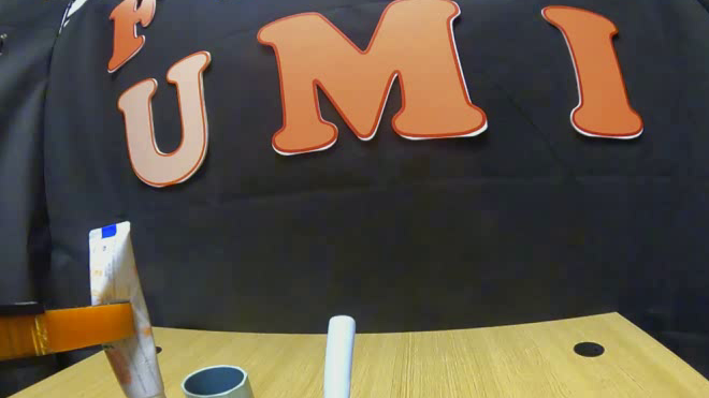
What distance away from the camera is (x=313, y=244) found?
2.106 ft

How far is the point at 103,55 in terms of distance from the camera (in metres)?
0.725

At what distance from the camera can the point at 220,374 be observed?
1.006 ft

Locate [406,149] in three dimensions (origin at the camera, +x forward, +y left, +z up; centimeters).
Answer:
(57.7, -8.9, 9.8)

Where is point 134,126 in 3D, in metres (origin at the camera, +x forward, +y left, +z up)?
(0.718, 0.537, 0.238)

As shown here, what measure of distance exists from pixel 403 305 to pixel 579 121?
51.0 centimetres

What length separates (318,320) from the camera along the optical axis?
661 millimetres

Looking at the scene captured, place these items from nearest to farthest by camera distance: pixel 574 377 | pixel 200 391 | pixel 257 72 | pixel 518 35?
1. pixel 200 391
2. pixel 574 377
3. pixel 518 35
4. pixel 257 72

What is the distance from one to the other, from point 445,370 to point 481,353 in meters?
0.082

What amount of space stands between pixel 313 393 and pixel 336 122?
0.501 meters

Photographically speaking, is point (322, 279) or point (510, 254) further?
point (322, 279)

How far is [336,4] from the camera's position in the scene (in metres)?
0.569

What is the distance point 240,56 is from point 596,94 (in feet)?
2.230

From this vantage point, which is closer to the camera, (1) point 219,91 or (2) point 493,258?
(2) point 493,258

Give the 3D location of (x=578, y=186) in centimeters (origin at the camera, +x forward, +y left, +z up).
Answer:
(51.0, -39.0, 4.6)

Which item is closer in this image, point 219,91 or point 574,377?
point 574,377

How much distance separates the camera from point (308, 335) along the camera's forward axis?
650 millimetres

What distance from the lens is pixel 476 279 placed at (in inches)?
22.68

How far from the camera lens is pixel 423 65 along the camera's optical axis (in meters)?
0.546

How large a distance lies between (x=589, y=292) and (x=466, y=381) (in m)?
0.333

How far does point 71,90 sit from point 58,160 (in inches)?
10.24

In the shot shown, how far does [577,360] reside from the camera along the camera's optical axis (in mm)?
392

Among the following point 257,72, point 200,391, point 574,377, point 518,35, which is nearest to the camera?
point 200,391
